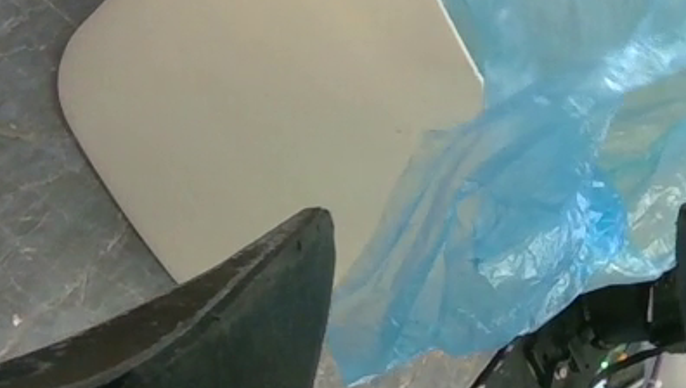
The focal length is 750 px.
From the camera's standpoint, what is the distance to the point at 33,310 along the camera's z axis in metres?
0.39

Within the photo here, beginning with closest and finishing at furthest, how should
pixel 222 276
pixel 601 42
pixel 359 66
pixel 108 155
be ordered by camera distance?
1. pixel 222 276
2. pixel 601 42
3. pixel 359 66
4. pixel 108 155

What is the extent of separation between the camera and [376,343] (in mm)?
229

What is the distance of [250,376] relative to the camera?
0.10m

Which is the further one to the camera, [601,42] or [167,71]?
[167,71]

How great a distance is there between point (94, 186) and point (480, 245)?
259 mm

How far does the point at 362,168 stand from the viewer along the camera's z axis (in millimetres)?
263

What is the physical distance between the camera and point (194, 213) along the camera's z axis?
0.36 metres

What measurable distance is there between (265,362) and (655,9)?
0.15m

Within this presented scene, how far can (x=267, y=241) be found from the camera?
0.12 meters

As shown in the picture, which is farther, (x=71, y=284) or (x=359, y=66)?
(x=71, y=284)

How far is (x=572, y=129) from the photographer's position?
203 mm

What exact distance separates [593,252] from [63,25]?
31.4 cm

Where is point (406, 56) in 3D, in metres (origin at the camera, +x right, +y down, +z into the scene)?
(0.019, -0.040, 0.219)

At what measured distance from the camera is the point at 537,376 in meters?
0.59

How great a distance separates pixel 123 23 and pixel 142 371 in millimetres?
280

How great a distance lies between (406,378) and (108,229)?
0.698ft

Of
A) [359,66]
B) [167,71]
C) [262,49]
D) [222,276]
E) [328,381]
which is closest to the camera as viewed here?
[222,276]

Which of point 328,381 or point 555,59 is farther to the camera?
point 328,381

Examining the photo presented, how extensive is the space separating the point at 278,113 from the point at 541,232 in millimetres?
113

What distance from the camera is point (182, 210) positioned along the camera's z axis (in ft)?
1.20

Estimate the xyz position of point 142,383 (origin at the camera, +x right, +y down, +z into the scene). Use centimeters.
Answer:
(-1.8, 1.7, 7.6)

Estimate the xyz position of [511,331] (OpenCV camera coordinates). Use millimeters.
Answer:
(48, 39, 212)
